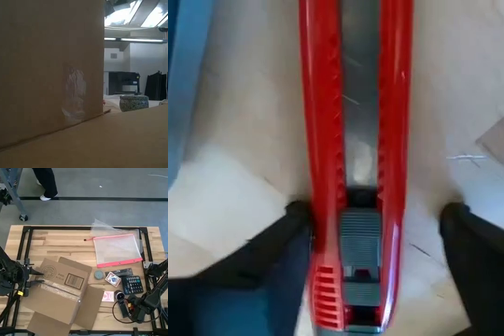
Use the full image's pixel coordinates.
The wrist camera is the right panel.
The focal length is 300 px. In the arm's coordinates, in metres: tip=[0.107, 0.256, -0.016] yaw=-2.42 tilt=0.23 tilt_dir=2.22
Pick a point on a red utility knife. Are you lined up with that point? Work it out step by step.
Red utility knife: at (357, 140)
Going straight down, the gripper lands at: (386, 219)
Offset right in the image: about -0.011 m
Offset up in the image: about 0.035 m
Image right, in the arm's axes = (cos(yaw), sin(yaw)) = (cos(-2.42), sin(-2.42)) = (-0.751, -0.661)
Image up, in the arm's axes = (-sin(yaw), cos(yaw)) = (0.661, -0.751)
Move = offset right * image right + offset up * image up = -0.011 * (-0.751, -0.661) + 0.035 * (0.661, -0.751) = (0.031, -0.019) m
New position = tip + move = (0.107, 0.256) + (0.031, -0.019) = (0.138, 0.237) m
Distance to move = sqrt(0.031^2 + (-0.019)^2) = 0.036 m
Lined up (within 0.02 m)? 0.036 >= 0.02, so no
